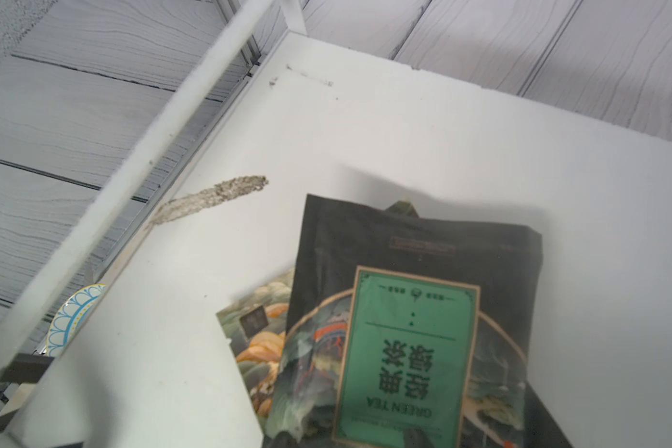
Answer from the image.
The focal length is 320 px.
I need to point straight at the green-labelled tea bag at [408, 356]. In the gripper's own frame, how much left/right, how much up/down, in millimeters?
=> right: 15mm, then up: 21mm
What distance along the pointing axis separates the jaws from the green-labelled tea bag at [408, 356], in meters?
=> 0.009m
